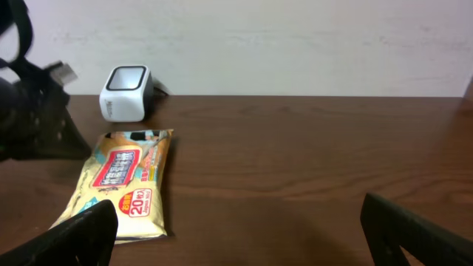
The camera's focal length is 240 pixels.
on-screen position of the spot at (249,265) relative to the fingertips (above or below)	Below.
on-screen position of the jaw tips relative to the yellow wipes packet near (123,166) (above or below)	Below.
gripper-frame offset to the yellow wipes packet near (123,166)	147 millimeters left / 101 millimeters down / 195 millimeters forward.
